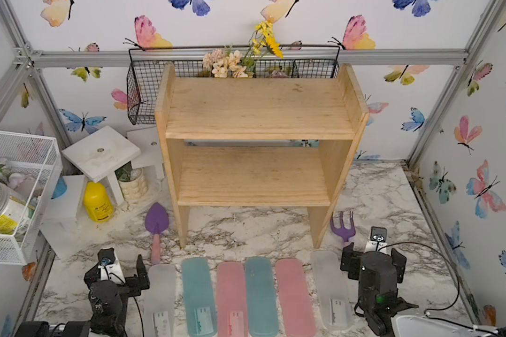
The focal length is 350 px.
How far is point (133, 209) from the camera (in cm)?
109.4
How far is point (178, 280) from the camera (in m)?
0.954
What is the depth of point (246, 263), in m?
0.979
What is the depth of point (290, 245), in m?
1.029
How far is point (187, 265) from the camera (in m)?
0.987
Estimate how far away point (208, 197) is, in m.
0.873
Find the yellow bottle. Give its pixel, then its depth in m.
(97, 202), 0.994 m
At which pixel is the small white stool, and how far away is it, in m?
(99, 155), 0.942 m
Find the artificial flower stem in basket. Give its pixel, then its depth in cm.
(11, 179), 76.6 cm
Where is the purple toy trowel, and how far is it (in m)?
(157, 218), 1.094 m
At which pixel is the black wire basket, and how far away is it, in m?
(141, 81), 0.988 m
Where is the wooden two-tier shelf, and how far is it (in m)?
(194, 115), 0.730 m
